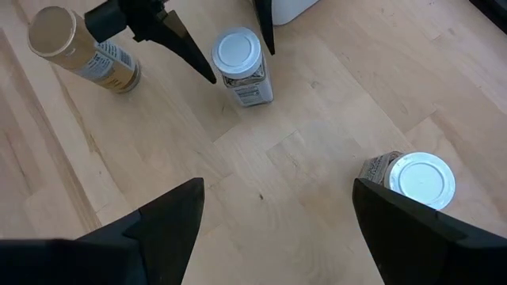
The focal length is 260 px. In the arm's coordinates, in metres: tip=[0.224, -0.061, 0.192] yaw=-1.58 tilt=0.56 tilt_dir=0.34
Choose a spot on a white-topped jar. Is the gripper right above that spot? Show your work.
White-topped jar: at (236, 55)
Going straight down, the gripper lands at: (300, 186)
Gap right in the image: about -0.047 m
Gap up in the image: about 0.113 m
Image right, in the arm's axes = (cos(yaw), sin(yaw)) = (cos(-1.58), sin(-1.58)) = (-0.009, -1.000)
Image up, in the arm's axes = (-sin(yaw), cos(yaw)) = (1.000, -0.009)
Move = gap right * image right + gap up * image up = -0.047 * (-0.009, -1.000) + 0.113 * (1.000, -0.009) = (0.113, 0.046) m
New position = tip + move = (0.224, -0.061) + (0.113, 0.046) = (0.337, -0.015) m
Length of the move = sqrt(0.113^2 + 0.046^2) = 0.122 m
Lined up (within 0.02 m)? 0.122 >= 0.02, so no
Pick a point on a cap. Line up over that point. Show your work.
Cap: at (420, 176)
Going straight down, the gripper lands at: (300, 186)
Gap right in the image: about 0.090 m
Gap up in the image: about 0.007 m
Image right, in the arm's axes = (cos(yaw), sin(yaw)) = (cos(-1.58), sin(-1.58)) = (-0.009, -1.000)
Image up, in the arm's axes = (-sin(yaw), cos(yaw)) = (1.000, -0.009)
Move = gap right * image right + gap up * image up = 0.090 * (-0.009, -1.000) + 0.007 * (1.000, -0.009) = (0.006, -0.090) m
New position = tip + move = (0.224, -0.061) + (0.006, -0.090) = (0.230, -0.151) m
Length of the move = sqrt(0.006^2 + (-0.090)^2) = 0.090 m
Lined up already (within 0.02 m)? 0.090 >= 0.02, so no
